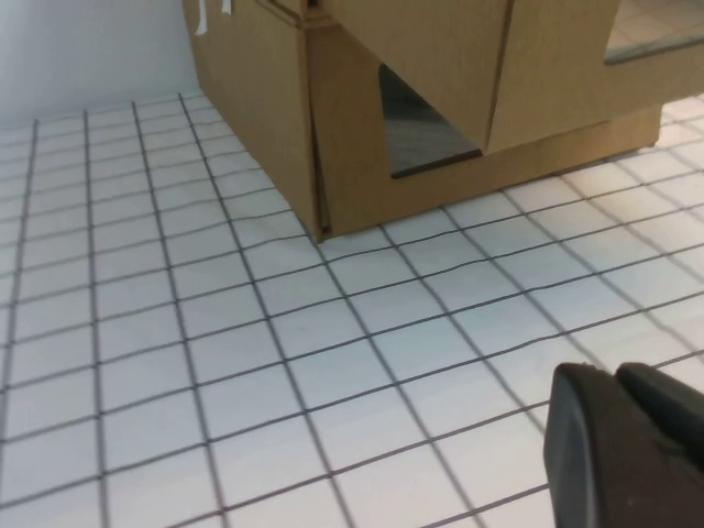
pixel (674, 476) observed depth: 8 cm
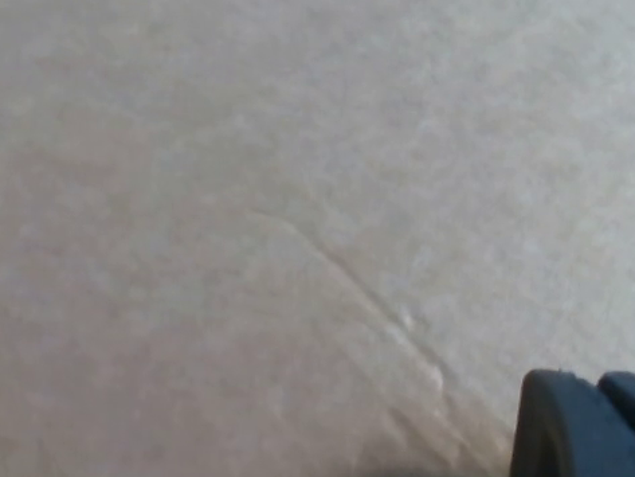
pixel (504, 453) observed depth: 14 cm
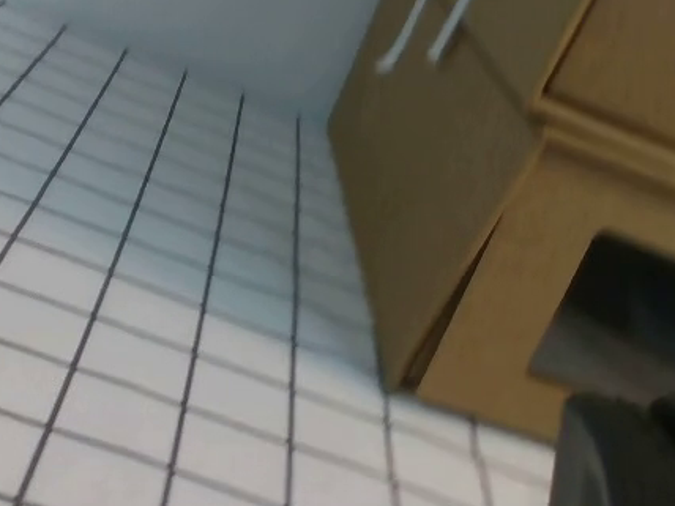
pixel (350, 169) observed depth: 66 cm
